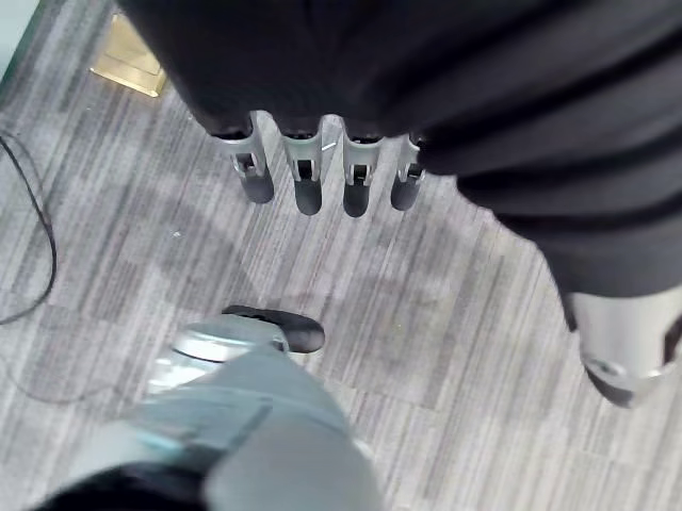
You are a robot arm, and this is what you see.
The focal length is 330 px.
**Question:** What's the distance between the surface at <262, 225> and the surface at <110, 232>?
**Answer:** Around 26.0 centimeters

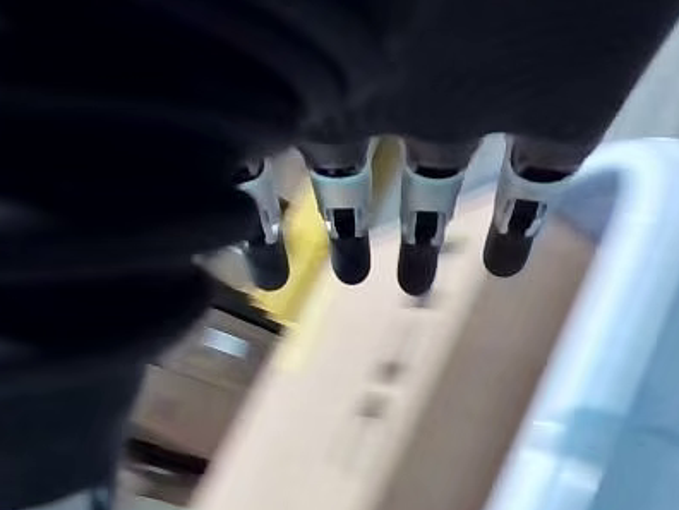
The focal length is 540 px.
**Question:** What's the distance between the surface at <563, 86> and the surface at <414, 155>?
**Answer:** Around 3.8 centimeters

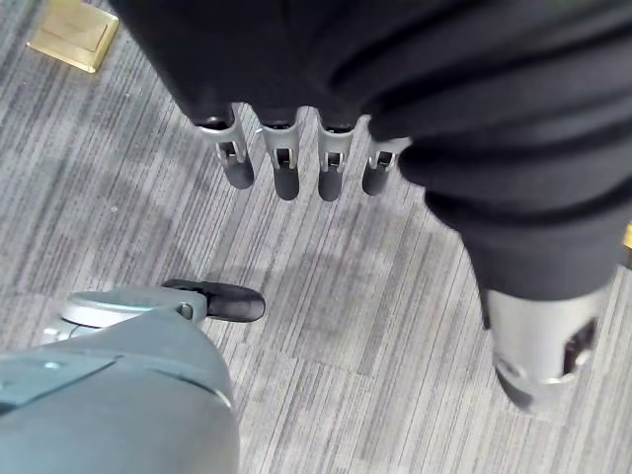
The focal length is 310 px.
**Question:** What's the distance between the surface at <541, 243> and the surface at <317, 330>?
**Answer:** Around 57.6 centimeters

